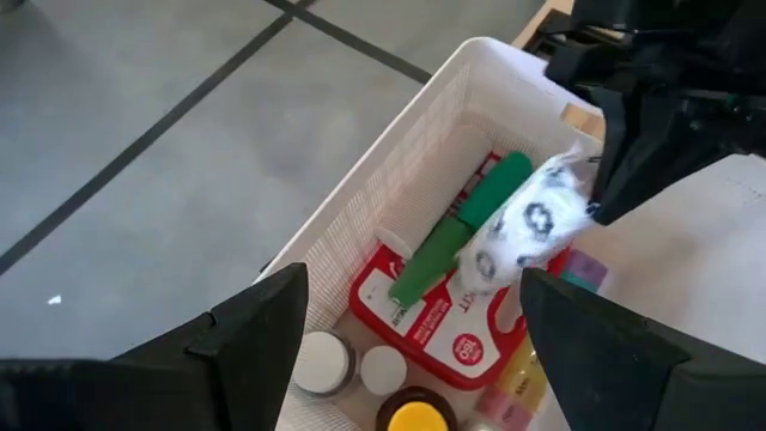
* **gripper advance to level with the pack:** 0.168 m
* **the pack lateral position vs fingertips:** right by 0.091 m
